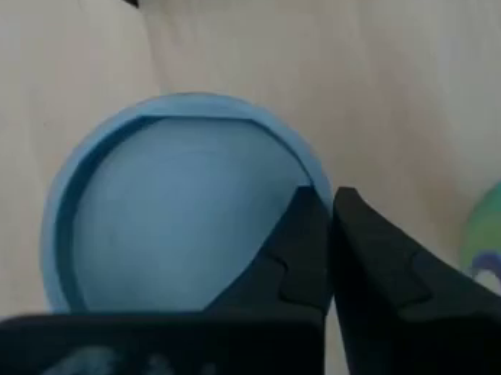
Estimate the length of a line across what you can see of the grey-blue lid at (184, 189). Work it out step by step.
Real span ≈ 6.5 cm
Endpoints: (49, 298), (275, 117)
Span in pixels = √((275 − 49)² + (298 − 117)²) = 290 px
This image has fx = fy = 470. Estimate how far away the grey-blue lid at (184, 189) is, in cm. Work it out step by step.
Distance = focal length × real span ÷ span in pixels = 470 × 6.5 ÷ 290 = 10.5 cm
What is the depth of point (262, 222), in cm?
10.8
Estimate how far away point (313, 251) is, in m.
0.07
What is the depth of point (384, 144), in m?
0.17
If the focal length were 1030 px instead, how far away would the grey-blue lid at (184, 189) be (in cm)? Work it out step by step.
Distance = focal length × real span ÷ span in pixels = 1030 × 6.5 ÷ 290 = 23.1 cm
